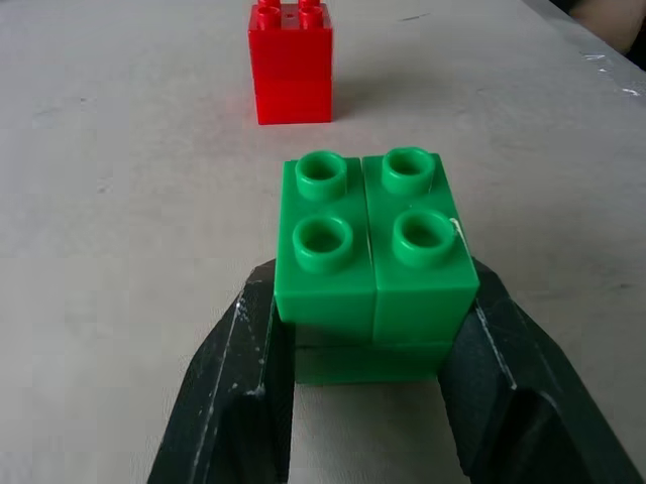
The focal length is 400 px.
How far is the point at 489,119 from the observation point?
0.17 m

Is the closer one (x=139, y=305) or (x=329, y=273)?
(x=329, y=273)

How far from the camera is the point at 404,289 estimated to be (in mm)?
65

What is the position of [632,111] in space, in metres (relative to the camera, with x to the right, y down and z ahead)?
(0.140, -0.060, 0.178)

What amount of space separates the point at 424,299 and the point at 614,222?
0.10 metres

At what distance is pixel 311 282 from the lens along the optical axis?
66 mm

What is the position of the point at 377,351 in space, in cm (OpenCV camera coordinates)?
(1.1, 2.1, 7.9)

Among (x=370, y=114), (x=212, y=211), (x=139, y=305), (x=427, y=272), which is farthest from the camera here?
(x=370, y=114)

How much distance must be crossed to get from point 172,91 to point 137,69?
0.04 meters

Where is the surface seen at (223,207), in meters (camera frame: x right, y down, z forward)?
(-0.035, -0.013, 0.138)

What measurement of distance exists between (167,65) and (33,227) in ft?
0.41

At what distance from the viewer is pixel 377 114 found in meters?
0.18

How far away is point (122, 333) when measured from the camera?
105 millimetres

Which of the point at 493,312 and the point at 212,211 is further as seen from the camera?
the point at 212,211

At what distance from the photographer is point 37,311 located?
0.11m

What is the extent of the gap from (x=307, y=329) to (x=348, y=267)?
0.048 feet

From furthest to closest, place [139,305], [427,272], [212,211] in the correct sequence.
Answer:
[212,211], [139,305], [427,272]

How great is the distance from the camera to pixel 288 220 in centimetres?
7.6

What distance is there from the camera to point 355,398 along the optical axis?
8.6 centimetres

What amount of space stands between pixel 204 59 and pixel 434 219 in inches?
7.72

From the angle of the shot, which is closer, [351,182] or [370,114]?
[351,182]

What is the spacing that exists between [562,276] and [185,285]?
0.357ft

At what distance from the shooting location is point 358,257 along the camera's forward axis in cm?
6.9
